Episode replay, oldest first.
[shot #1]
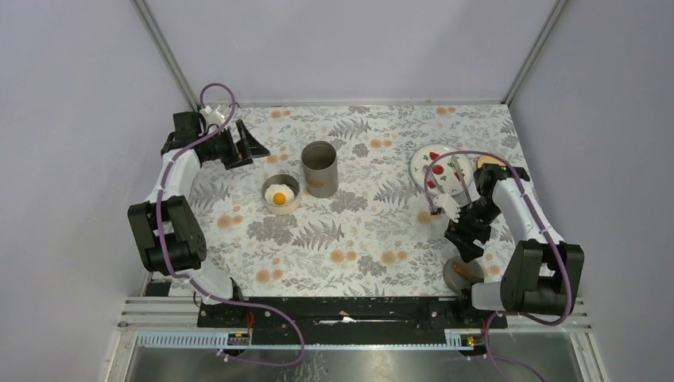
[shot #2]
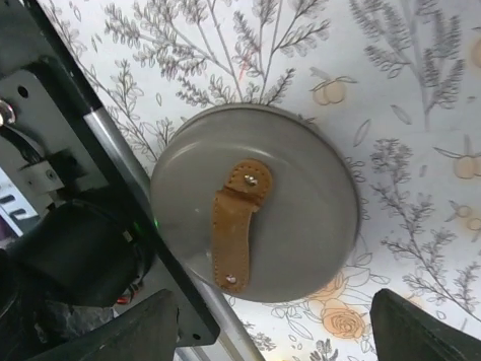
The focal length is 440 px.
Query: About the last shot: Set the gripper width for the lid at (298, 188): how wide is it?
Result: 4.0 inches or so.
